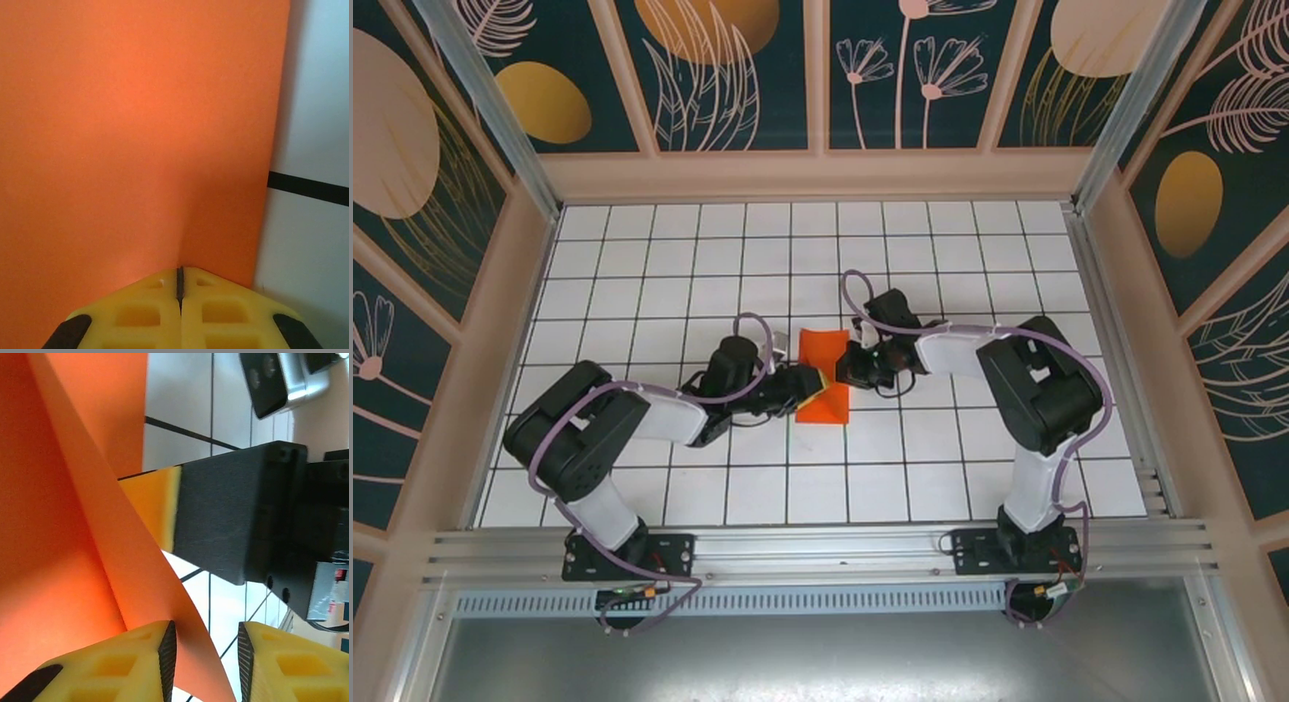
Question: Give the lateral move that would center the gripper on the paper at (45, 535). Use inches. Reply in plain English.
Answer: 2.4 inches left, approximately.

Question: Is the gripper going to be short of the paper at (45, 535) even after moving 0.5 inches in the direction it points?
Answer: Yes.

